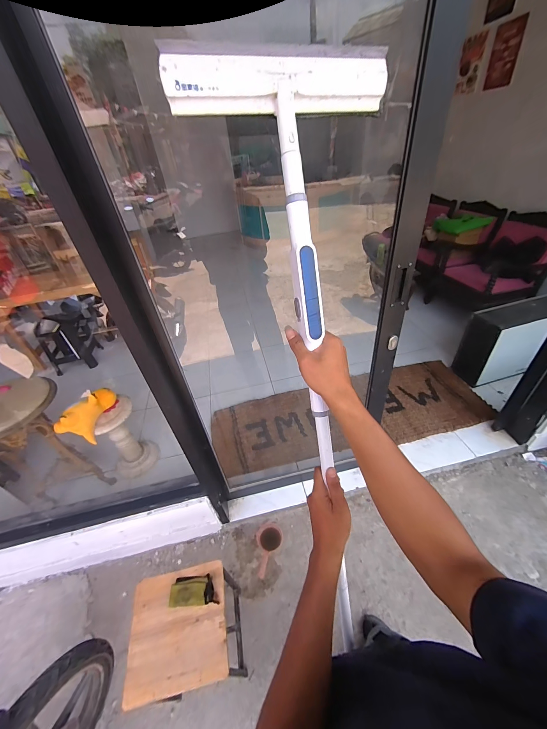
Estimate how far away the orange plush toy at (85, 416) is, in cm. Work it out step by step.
Edge pixels: (107, 388), (81, 437)
Actual span ≈ 27.5 cm
Span in pixels = sqrt((107 - 81)^2 + (437 - 388)^2) = 55 px
Focal length ≈ 280 px
Depth = focal length * actual span / span in pixels = 280 * 27.5 / 55 = 140.0 cm
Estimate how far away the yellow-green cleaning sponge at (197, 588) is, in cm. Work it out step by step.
Edge pixels: (169, 599), (216, 593)
Actual span ≈ 15.6 cm
Span in pixels = sqrt((216 - 169)^2 + (599 - 593)^2) = 47 px
Depth = focal length * actual span / span in pixels = 280 * 15.6 / 47 = 92.9 cm
